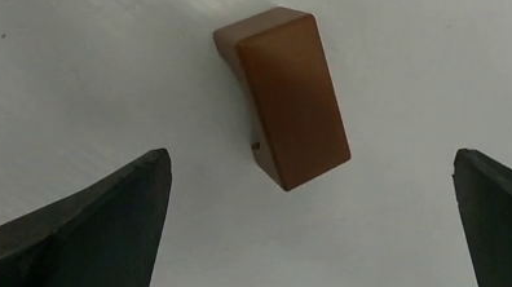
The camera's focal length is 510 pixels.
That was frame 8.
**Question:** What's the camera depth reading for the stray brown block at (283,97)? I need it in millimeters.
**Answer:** 171 millimeters

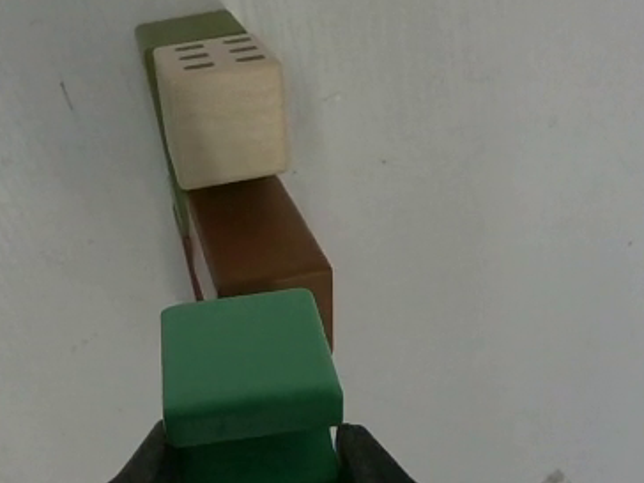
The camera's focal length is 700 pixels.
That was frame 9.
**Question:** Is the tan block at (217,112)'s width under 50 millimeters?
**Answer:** Yep

